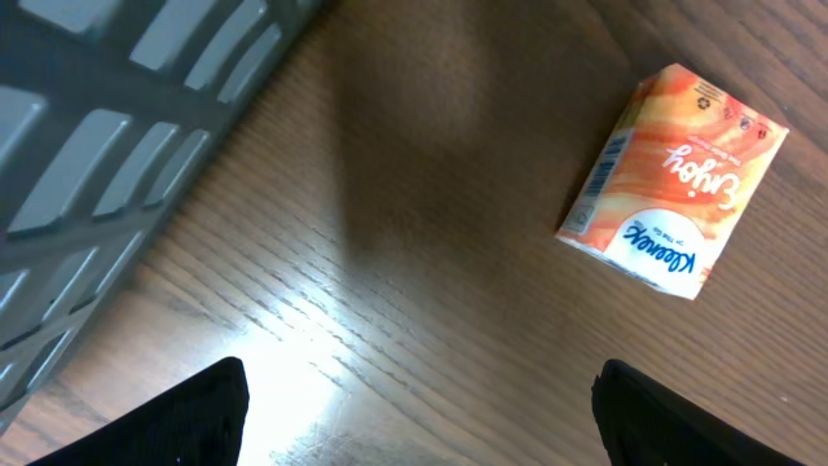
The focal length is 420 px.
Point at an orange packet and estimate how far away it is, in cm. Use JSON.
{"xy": [691, 148], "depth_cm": 15.3}
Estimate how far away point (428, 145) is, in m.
0.176
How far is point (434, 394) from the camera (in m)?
0.186
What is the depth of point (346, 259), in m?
0.179
